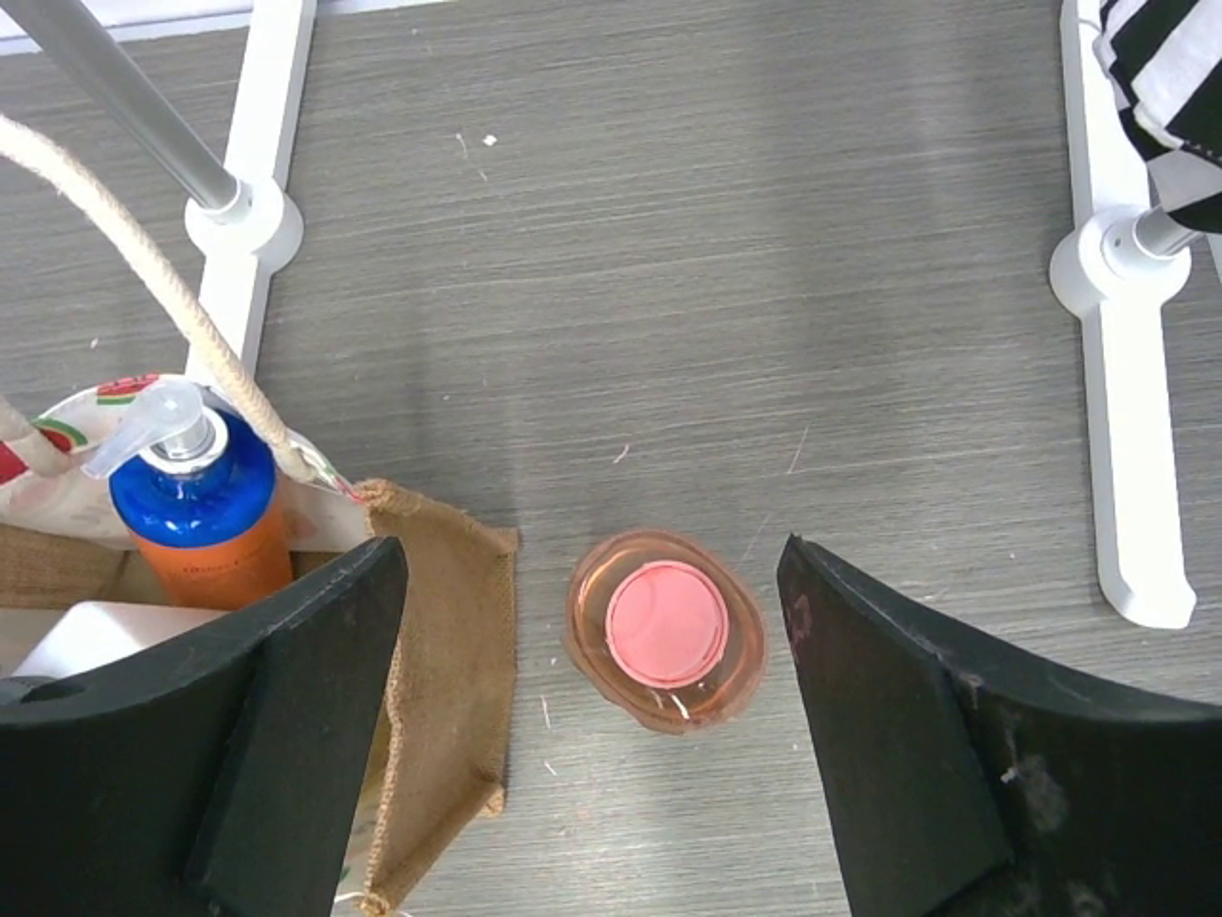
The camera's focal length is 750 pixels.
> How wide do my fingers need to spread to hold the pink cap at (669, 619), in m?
0.034 metres
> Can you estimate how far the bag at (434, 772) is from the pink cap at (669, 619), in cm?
11.9 centimetres
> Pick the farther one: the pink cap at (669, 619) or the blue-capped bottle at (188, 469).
the blue-capped bottle
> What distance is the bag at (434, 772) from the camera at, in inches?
10.6 inches
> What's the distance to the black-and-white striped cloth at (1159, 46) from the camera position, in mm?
222 millimetres
